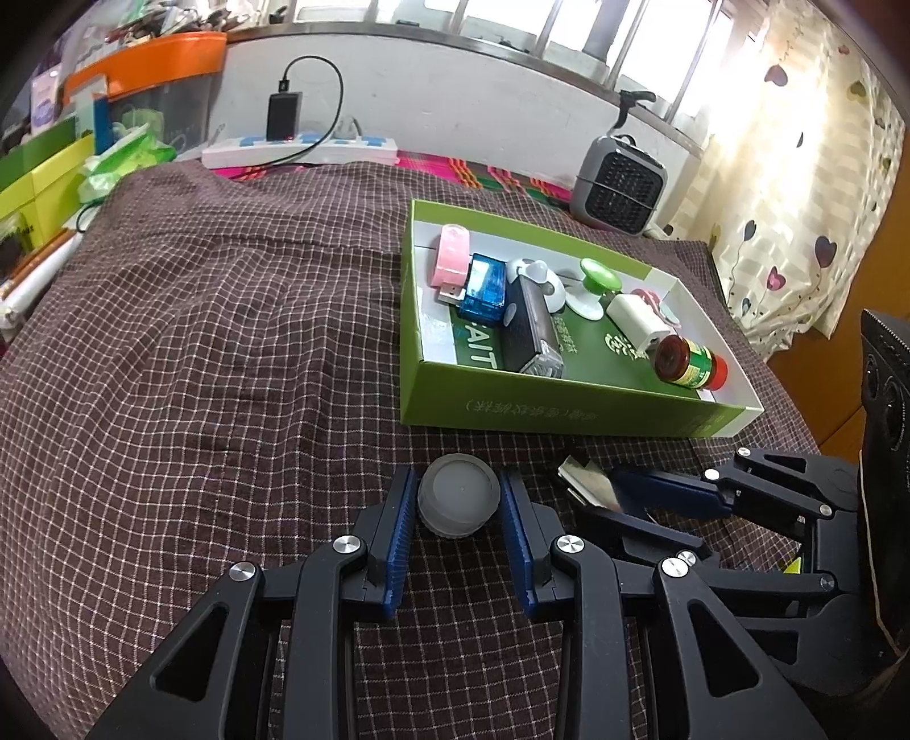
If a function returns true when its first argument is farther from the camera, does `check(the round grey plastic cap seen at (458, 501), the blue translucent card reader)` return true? no
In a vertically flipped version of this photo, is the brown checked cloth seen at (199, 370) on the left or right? left
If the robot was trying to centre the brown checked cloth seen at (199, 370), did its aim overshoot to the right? yes
